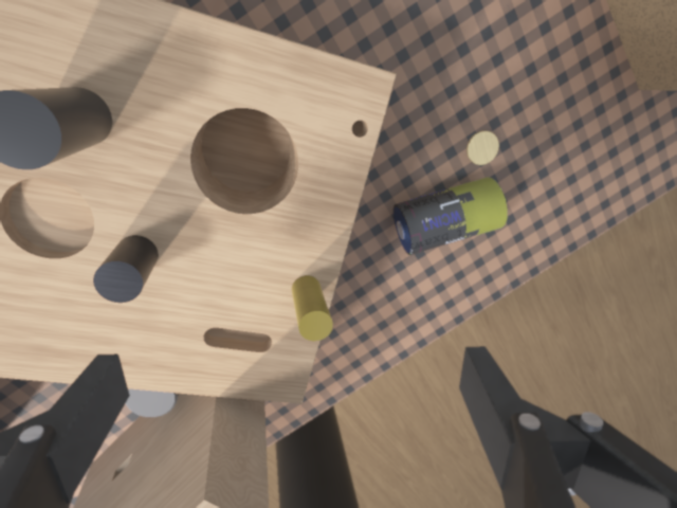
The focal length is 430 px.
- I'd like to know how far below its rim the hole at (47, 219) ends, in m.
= 0.008
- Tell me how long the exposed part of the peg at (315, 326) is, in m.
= 0.036
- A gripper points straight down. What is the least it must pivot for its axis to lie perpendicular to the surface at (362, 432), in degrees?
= 0
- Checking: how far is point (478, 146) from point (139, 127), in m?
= 0.195
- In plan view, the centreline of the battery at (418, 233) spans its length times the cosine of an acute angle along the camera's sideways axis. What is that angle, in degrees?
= 14
